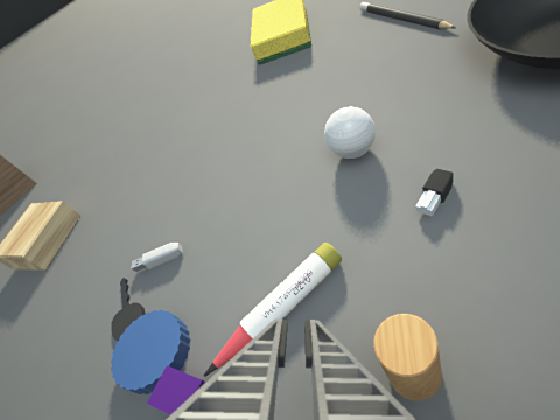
is the camera less than 10cm away from the ball at (350, 132)
Answer: no
Where along the depth axis is the plug at (435, 191), counting from the camera?
Answer: about 25.4cm
please estimate depth for the key at (125, 313)
Answer: about 30.2cm
Quick one: depth of the block at (174, 390)?
Answer: about 23.2cm
Checking: how far is the marker at (280, 301) from my camera right now?
Answer: about 24.1cm
